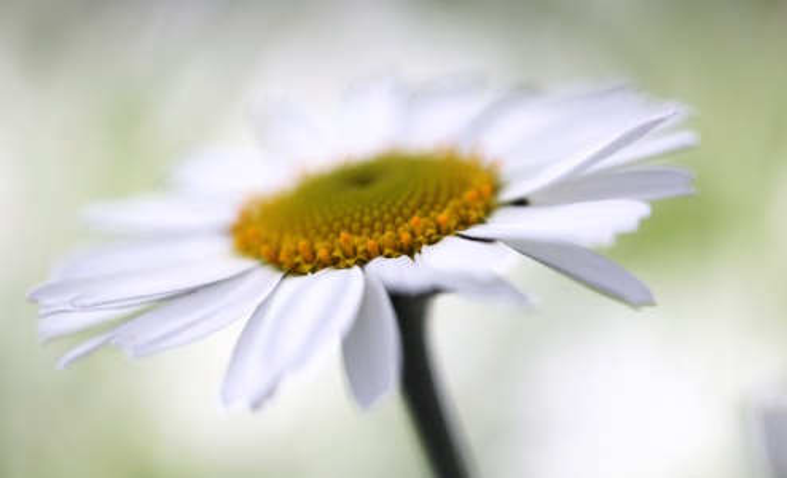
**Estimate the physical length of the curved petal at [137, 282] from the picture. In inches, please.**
0.6 in

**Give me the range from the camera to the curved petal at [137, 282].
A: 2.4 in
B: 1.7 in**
A

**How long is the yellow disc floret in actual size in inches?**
0.7 in

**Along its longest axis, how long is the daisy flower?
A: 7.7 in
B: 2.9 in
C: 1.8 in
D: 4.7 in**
C

